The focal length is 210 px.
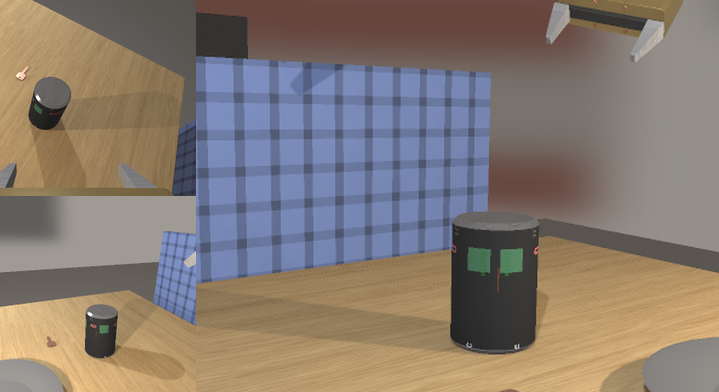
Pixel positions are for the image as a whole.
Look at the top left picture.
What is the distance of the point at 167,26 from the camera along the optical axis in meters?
2.677

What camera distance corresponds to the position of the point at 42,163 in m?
0.432

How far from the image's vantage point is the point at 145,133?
0.578 metres

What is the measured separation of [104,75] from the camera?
63.4cm

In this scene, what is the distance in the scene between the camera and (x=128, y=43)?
224.2 centimetres

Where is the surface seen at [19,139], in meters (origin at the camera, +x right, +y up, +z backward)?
(-0.169, -0.090, -0.438)

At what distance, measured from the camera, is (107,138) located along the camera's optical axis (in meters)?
0.526

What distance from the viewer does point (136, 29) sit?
2.425 m

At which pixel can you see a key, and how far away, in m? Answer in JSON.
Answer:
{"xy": [22, 74], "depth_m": 0.522}

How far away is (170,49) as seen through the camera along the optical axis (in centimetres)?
243.9

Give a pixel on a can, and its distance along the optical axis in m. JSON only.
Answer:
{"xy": [48, 103], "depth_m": 0.387}

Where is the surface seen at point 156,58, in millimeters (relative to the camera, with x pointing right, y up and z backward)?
(571, 394, -2273)
